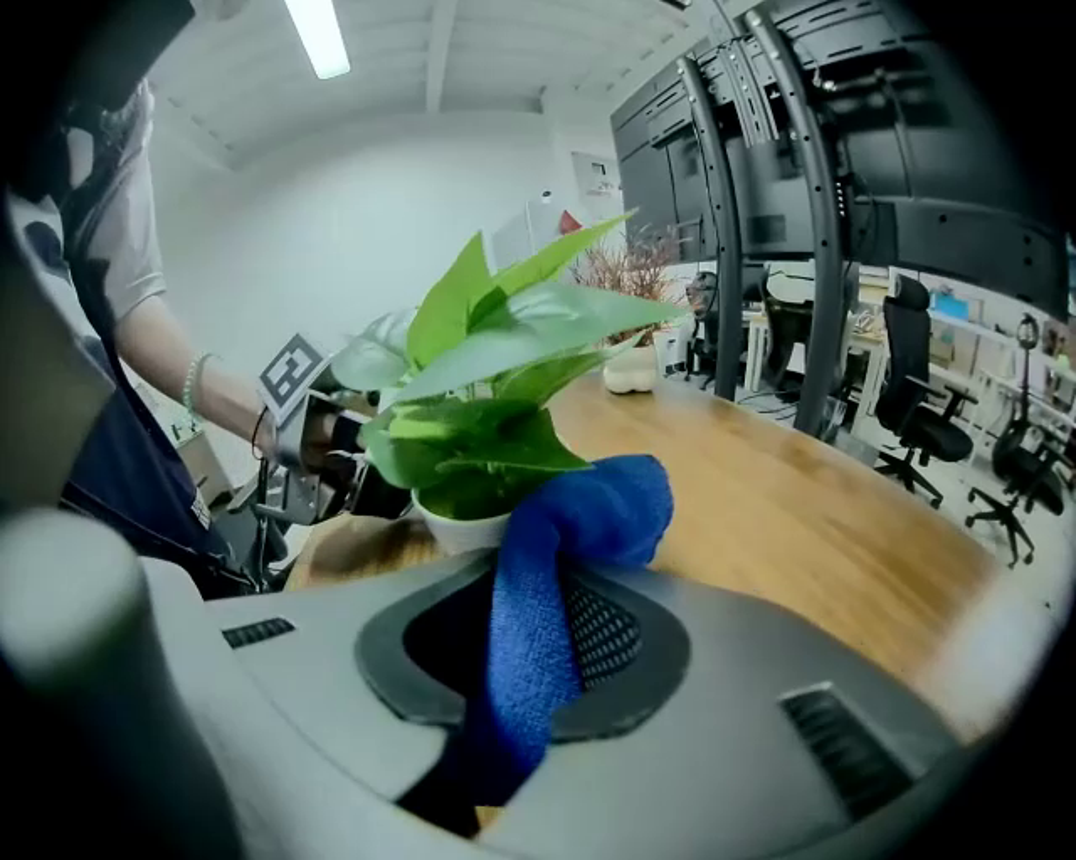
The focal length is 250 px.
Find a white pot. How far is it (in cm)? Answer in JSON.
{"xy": [629, 372], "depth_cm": 40.9}
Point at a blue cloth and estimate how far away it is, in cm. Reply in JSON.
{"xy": [611, 511], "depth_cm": 10.6}
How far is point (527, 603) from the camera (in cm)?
7.6
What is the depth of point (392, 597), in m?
0.061
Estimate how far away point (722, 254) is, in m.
0.392
